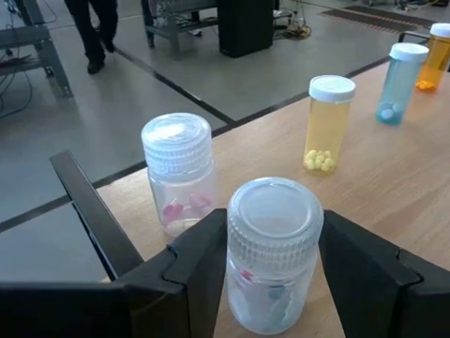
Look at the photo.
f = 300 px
Prompt: Rejecting the object shown higher in the frame, which of the yellow bottle near [445, 32] or the white cap near [330, 87] would be chosen?
Response: the white cap

Prompt: If I tell a helper to swap the white cap near [330, 87] with the yellow bottle near [445, 32], in which direction would they carry the yellow bottle near [445, 32] across the image, right or left?
Response: left

Prompt: From the camera's view, can you rule out the yellow bottle near [445, 32] being to the left of the white cap near [330, 87]?
Response: yes

Prompt: After exchanging the positions of the yellow bottle near [445, 32] and the white cap near [330, 87], would the camera see the white cap near [330, 87] as the more distant of the two?
Response: yes

